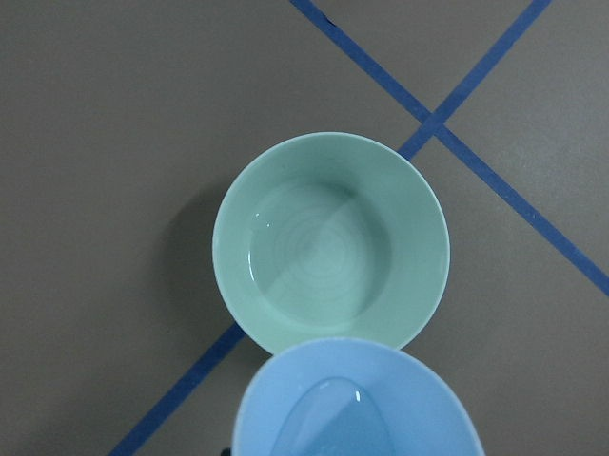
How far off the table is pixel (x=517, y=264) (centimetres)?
0.0 cm.

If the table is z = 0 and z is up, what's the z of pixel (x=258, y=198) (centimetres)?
1.6 cm.

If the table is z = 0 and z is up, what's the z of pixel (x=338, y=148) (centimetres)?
3.6 cm.

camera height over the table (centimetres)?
26.2 cm.

